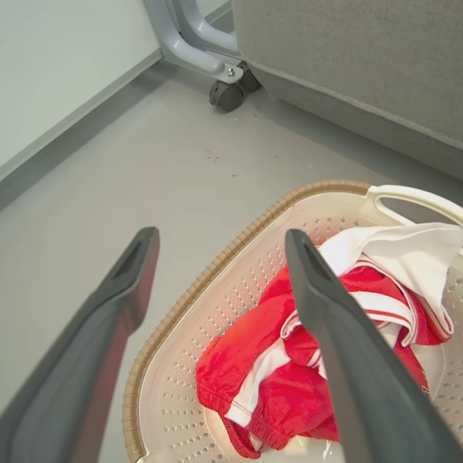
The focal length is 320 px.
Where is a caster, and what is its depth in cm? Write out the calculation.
Pixel: (226, 92)
Endpoints: (209, 95), (243, 99)
Span in pixels = sqrt((243 - 209)^2 + (99 - 95)^2) = 34 px
Actual span: about 6.6 cm
Depth = focal length * actual span / span in pixels = 320 * 6.6 / 34 = 62.1 cm
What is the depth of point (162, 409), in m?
0.260
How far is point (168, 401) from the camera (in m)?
0.271
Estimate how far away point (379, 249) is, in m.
0.276
